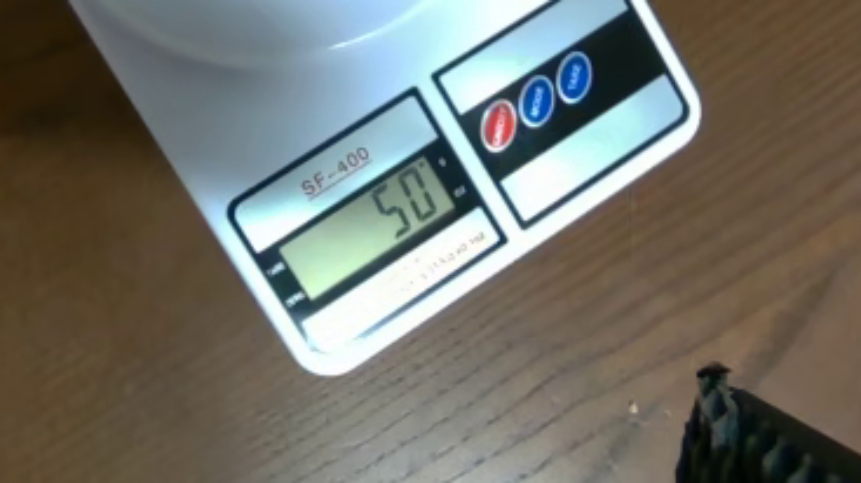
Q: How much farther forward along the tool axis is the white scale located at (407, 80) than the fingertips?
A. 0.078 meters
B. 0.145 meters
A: B
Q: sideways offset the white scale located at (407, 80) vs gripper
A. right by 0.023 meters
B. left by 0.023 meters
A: A
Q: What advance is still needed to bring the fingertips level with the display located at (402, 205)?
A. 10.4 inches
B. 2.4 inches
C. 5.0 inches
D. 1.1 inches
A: C
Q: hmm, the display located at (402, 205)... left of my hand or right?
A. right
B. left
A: A
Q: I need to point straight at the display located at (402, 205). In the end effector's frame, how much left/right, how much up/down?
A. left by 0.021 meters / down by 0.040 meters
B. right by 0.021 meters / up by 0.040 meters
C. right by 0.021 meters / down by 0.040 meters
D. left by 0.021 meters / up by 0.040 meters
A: C
